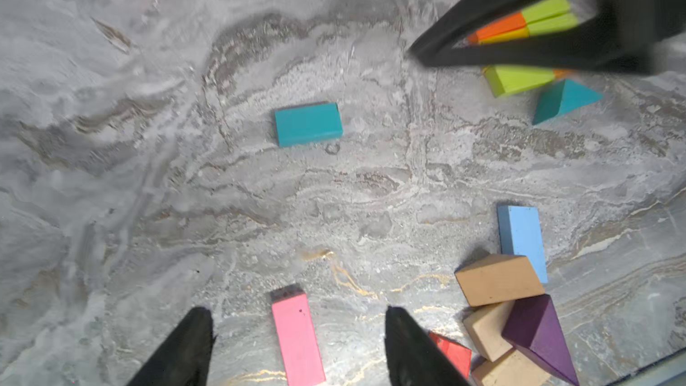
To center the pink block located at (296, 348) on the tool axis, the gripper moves 0.002 metres left and 0.145 metres down.
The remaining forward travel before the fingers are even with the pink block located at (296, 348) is 0.084 metres.
